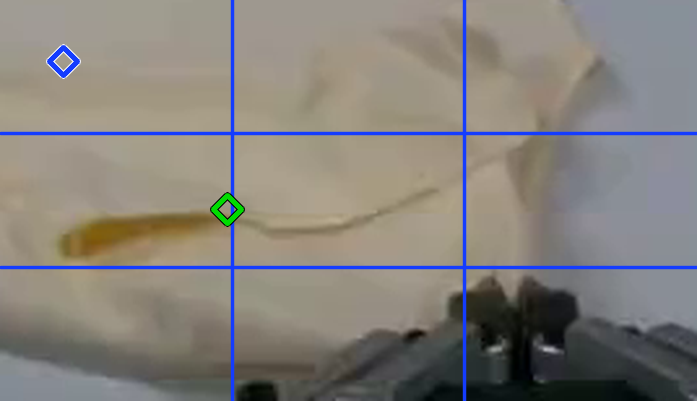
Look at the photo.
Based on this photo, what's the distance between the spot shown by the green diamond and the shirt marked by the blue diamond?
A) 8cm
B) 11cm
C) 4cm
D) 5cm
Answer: B
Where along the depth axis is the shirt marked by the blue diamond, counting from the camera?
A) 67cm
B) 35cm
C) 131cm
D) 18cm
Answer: B
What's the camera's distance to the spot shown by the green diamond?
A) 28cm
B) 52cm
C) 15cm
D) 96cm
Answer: A
